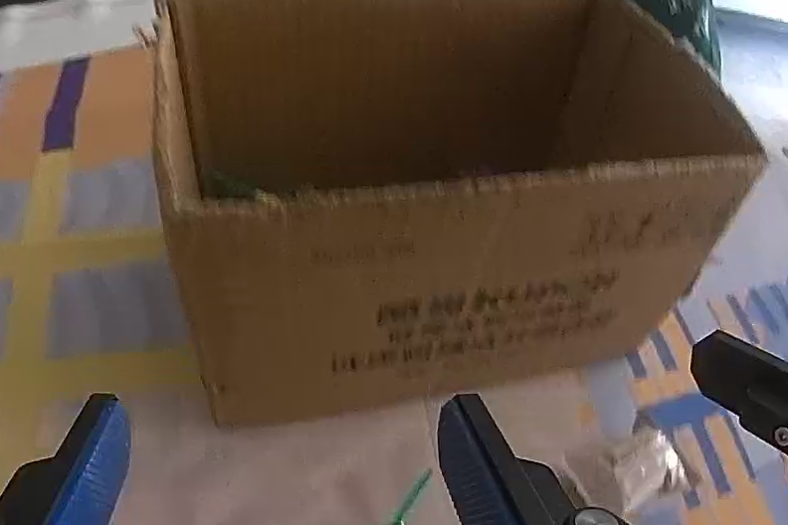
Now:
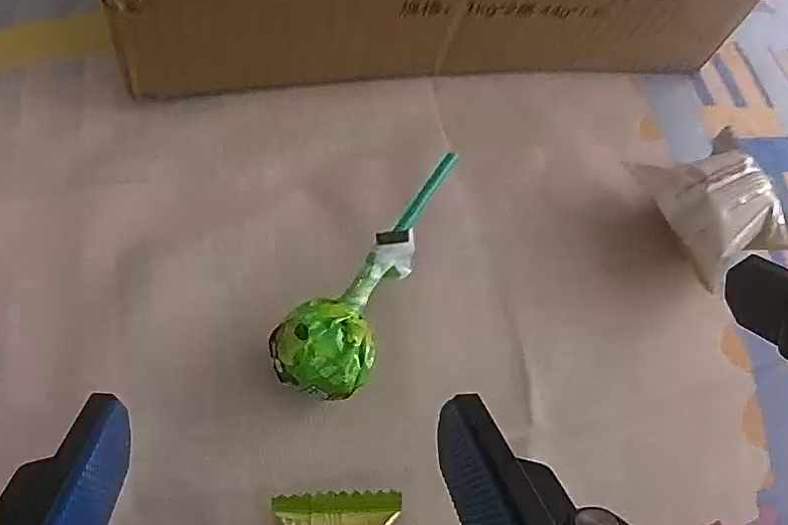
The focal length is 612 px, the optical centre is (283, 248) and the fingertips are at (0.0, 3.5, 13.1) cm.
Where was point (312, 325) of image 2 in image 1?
out of view
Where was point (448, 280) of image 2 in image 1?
out of view
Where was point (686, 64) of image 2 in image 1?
[622, 350]
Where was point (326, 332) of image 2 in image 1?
out of view
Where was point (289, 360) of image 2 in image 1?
out of view
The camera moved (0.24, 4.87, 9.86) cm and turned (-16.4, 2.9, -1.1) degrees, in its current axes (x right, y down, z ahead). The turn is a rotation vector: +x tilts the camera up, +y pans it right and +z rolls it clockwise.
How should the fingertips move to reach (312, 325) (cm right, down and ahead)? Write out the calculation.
Match in image 1: out of view, so can't triangulate
Depth ~ 13.8 cm
Right of the camera = (x - centre x) * depth / focal length = (312 - 283) * 13.8 / 612 = 0.7 cm
Down from the camera = (y - centre y) * depth / focal length = (325 - 248) * 13.8 / 612 = 1.7 cm
Offset = (right, down, depth) - fingertips = (0.7, 1.7, 13.8) - (0.0, 3.5, 13.1) = (0.7, -1.8, 0.7) cm
Would the fingertips close on that exact spot? maybe
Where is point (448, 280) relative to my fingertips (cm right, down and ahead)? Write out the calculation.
Match in image 1: out of view, so can't triangulate
Depth ~ 16.9 cm
Right of the camera = (x - centre x) * depth / focal length = (448 - 283) * 16.9 / 612 = 4.6 cm
Down from the camera = (y - centre y) * depth / focal length = (280 - 248) * 16.9 / 612 = 0.9 cm
Offset = (right, down, depth) - fingertips = (4.6, 0.9, 16.9) - (0.0, 3.5, 13.1) = (4.6, -2.6, 3.8) cm
Would the fingertips close on that exact spot? no
